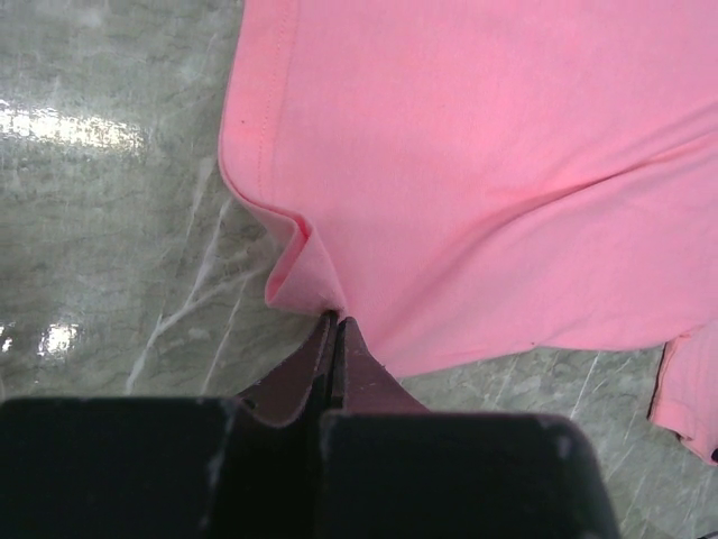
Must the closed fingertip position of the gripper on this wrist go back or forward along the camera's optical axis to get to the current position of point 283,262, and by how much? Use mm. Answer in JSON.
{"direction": "forward", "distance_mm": 47}

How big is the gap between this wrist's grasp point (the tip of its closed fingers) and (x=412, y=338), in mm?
98

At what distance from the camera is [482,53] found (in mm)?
237

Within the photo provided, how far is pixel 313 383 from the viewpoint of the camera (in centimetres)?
8.8

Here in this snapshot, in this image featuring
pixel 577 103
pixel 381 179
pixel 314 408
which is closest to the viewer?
pixel 314 408

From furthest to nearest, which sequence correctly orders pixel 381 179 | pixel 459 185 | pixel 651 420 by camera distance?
pixel 651 420
pixel 459 185
pixel 381 179

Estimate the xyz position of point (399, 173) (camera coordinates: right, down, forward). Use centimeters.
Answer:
(2.2, -5.1, 22.5)

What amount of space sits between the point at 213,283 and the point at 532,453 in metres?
0.18

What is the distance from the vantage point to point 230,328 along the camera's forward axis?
0.666 ft

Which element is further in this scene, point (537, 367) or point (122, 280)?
point (537, 367)

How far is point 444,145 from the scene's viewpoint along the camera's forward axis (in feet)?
0.77

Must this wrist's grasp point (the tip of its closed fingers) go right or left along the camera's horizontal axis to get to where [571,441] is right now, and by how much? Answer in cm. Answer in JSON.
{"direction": "right", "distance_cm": 2.2}

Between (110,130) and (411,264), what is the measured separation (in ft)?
0.49

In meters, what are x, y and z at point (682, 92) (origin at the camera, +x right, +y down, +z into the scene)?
(0.231, -0.127, 0.308)

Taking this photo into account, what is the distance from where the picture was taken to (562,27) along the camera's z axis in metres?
0.26

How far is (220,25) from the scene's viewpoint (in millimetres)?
181

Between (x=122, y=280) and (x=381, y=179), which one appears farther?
(x=381, y=179)

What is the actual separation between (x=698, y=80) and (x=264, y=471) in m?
0.40

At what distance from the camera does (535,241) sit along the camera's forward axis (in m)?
0.27

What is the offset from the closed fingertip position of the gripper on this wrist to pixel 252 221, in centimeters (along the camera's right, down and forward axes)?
(-4.2, -4.1, 5.0)

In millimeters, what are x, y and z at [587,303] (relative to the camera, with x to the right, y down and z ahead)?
(159, 22, 302)

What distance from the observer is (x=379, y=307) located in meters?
0.23

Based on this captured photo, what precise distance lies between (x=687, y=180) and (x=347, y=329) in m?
0.33

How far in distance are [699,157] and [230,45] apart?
13.42 inches

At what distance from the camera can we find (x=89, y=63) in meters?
0.16

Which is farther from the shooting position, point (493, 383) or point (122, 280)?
point (493, 383)

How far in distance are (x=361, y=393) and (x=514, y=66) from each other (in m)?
0.23
